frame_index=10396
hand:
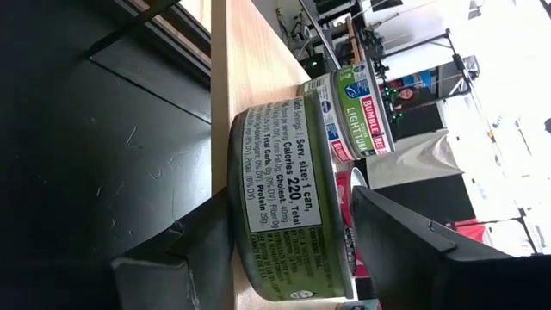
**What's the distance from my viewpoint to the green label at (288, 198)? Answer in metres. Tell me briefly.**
About 0.10m from the camera.

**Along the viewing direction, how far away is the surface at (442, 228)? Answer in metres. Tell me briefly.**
Around 0.07m.

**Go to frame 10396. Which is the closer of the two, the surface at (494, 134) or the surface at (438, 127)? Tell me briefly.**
The surface at (494, 134) is the nearer one.

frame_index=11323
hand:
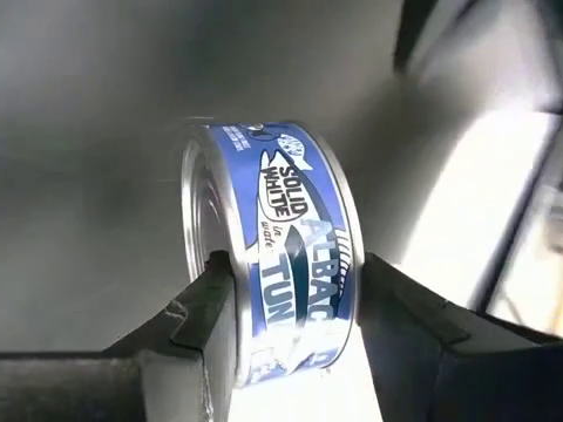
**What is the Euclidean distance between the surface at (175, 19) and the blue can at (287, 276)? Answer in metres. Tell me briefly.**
It comes to 0.18m.

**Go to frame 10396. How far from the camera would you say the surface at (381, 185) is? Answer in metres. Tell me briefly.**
The camera is 4.73m from the surface at (381, 185).

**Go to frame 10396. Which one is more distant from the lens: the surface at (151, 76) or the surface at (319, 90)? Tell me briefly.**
I think the surface at (151, 76).

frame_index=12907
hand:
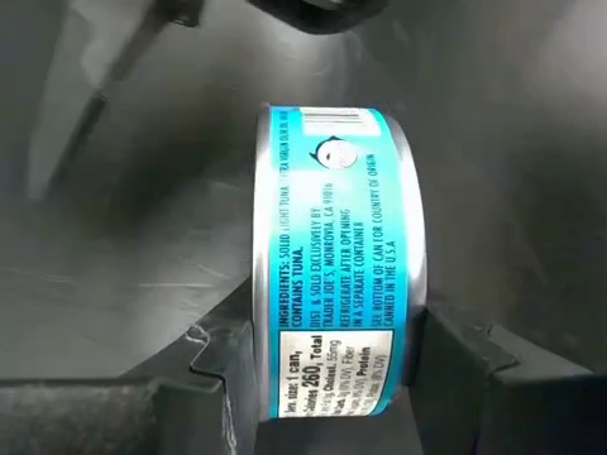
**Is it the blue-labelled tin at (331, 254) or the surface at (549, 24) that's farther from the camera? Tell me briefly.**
The surface at (549, 24) is the farther one.

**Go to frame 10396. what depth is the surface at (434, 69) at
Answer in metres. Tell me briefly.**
3.92m from the camera.

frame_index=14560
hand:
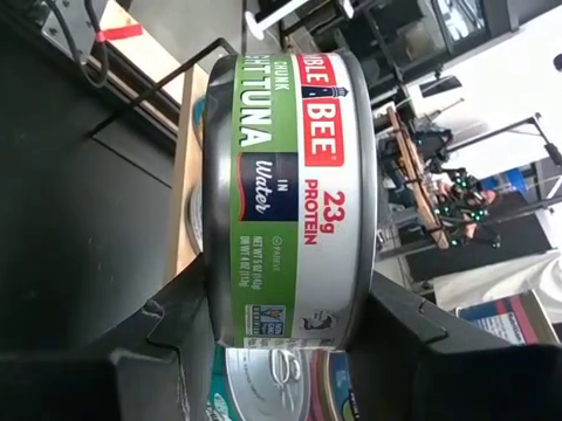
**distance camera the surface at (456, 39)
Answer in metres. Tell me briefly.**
It's roughly 5.05m from the lens.

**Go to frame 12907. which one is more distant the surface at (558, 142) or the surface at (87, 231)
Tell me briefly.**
The farther one is the surface at (558, 142).

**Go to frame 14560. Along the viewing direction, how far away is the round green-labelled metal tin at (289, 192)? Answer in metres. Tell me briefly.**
I'd say 0.07m.

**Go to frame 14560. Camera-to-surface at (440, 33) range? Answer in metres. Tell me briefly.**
Around 4.95m.

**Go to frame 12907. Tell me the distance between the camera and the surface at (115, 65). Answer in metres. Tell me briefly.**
That's 0.11m.

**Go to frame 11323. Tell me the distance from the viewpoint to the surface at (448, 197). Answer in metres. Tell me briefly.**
That's 0.42m.

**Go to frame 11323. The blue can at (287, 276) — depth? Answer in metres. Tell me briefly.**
Approximately 0.09m.

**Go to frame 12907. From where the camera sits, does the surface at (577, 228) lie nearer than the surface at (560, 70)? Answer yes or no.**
Yes.

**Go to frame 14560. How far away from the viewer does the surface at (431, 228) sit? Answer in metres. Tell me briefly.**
The surface at (431, 228) sits about 3.27m away.

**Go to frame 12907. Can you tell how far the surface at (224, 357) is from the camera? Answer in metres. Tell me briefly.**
Approximately 0.06m.

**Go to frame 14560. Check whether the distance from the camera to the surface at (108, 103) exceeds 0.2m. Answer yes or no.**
Yes.

